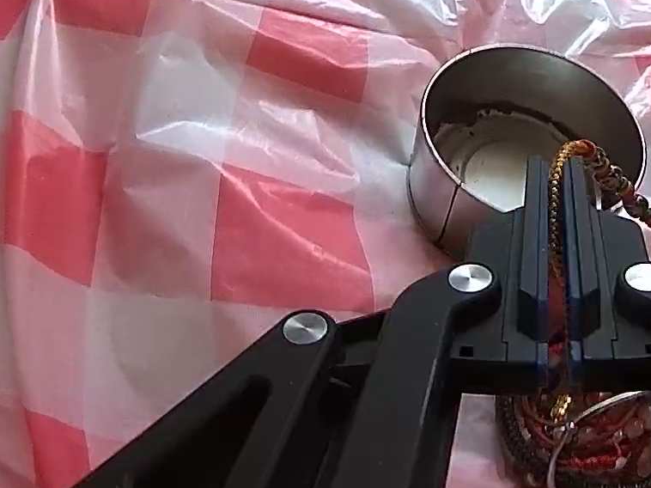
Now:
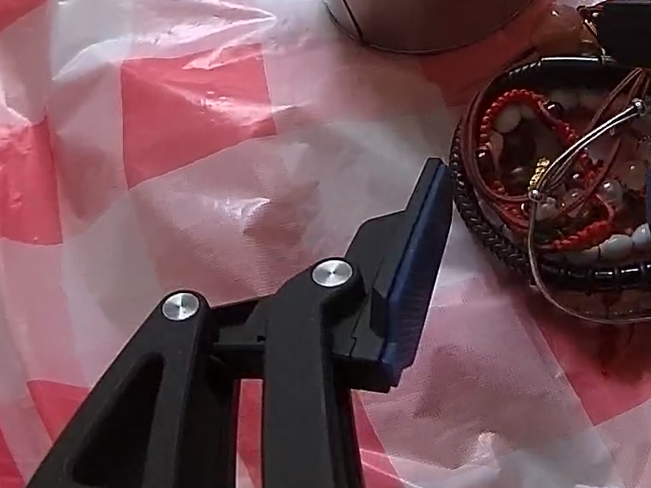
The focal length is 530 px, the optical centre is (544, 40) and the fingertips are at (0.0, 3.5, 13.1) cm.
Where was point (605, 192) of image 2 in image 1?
[617, 436]
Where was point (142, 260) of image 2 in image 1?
[204, 362]
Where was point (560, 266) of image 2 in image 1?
[562, 474]
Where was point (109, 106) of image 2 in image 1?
[201, 206]
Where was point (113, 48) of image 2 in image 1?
[210, 139]
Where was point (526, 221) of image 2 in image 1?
[550, 439]
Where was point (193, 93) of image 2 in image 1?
[294, 233]
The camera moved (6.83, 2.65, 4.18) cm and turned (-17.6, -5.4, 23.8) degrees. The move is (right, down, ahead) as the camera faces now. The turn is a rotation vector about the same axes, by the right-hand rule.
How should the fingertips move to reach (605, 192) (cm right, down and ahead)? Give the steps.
Same point in image 1: (617, 436)
Lens distortion: too large to triangulate
Estimated depth ≈ 13.8 cm
Right of the camera ≈ 1.7 cm
Down from the camera ≈ 4.1 cm
From the fingertips = (right, down, depth) - fingertips = (1.7, 4.1, 13.8) - (0.0, 3.5, 13.1) = (1.7, 0.6, 0.7) cm
Would the fingertips close on that exact spot? maybe
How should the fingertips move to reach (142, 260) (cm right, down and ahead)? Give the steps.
Same point in image 1: (204, 362)
Lens distortion: too large to triangulate
Estimated depth ≈ 11.6 cm
Right of the camera ≈ -12.3 cm
Down from the camera ≈ 6.7 cm
From the fingertips = (right, down, depth) - fingertips = (-12.3, 6.7, 11.6) - (0.0, 3.5, 13.1) = (-12.3, 3.2, -1.5) cm
Would the fingertips close on that exact spot? no
